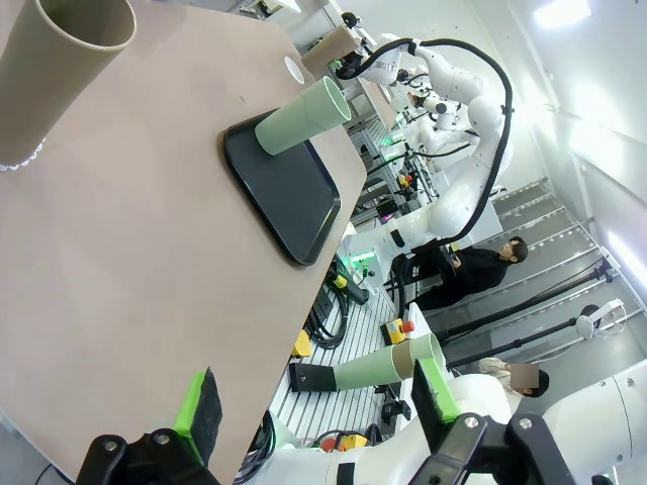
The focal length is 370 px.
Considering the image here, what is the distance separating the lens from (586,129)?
3.089 metres

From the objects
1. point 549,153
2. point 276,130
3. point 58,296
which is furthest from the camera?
point 549,153

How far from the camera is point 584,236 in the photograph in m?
3.697

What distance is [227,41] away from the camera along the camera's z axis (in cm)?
67.4

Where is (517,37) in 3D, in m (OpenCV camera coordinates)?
(2.485, -2.651, 3.654)

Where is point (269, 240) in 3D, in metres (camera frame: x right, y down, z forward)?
(-0.080, -0.008, 0.550)

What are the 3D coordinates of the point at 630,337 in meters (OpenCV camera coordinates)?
(2.795, 0.834, 2.382)

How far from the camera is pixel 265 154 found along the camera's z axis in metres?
0.634

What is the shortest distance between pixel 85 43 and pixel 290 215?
1.600ft

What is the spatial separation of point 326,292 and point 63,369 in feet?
2.398

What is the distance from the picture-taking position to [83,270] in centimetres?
27.1

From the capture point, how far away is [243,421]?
0.364m

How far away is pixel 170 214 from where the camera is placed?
1.280ft

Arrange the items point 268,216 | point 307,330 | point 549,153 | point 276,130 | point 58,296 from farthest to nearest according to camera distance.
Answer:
point 549,153 → point 307,330 → point 276,130 → point 268,216 → point 58,296

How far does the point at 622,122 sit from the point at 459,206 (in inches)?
115.06

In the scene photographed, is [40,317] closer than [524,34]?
Yes

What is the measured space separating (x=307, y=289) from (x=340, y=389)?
14.22 inches

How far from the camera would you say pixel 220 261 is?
0.438 metres

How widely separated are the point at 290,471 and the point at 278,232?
357 mm

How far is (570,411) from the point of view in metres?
0.313

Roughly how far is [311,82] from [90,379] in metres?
1.060

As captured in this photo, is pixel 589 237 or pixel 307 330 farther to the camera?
pixel 589 237

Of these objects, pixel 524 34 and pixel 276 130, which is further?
pixel 524 34
